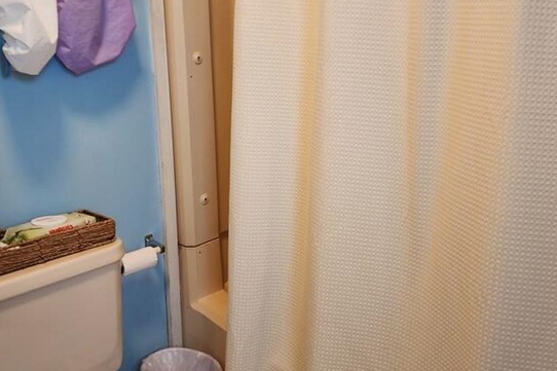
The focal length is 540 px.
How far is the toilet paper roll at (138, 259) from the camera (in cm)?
147.9
